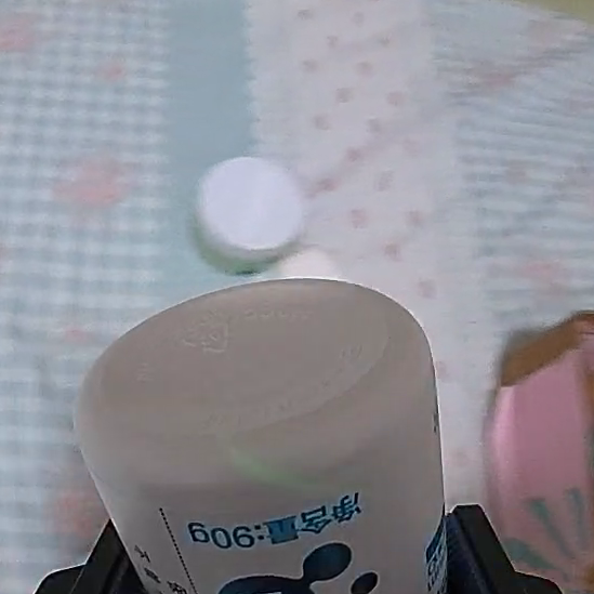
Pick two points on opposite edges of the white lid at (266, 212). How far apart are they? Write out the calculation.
Actual size ≈ 6.9 cm
Edges: (196, 212), (305, 212)
Size in the image = 305 − 196 = 109 px
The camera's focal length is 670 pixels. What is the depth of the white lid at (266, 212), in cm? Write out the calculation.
Depth = focal length × actual size / size in the image = 670 × 6.9 / 109 = 42.4 cm
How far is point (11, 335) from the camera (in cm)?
37.1
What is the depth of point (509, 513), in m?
0.421
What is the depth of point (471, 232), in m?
0.490
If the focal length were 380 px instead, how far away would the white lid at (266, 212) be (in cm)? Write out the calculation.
Depth = focal length × actual size / size in the image = 380 × 6.9 / 109 = 24.1 cm
